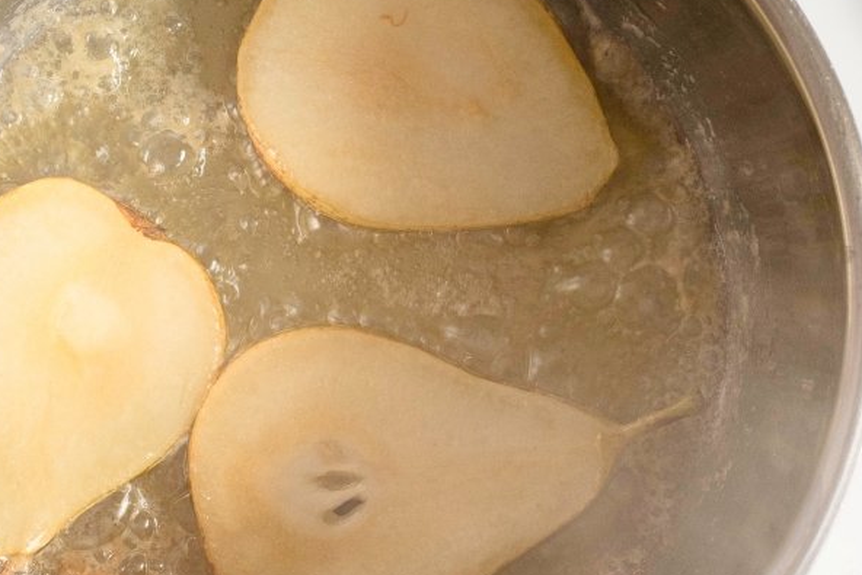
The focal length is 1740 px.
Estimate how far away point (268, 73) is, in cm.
35.3
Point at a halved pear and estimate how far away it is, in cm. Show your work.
Position in the image: (380, 481)
Edge pixels: (195, 498), (690, 408)
Size in pixels = √((690 − 195)² + (498 − 408)²) = 503 px
True size ≈ 10.3 cm
Depth = focal length × true size ÷ size in pixels = 1740 × 10.3 ÷ 503 = 35.6 cm
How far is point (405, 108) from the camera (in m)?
0.354
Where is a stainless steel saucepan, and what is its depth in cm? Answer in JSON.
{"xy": [548, 307], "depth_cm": 36.7}
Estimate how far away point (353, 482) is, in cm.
35.5
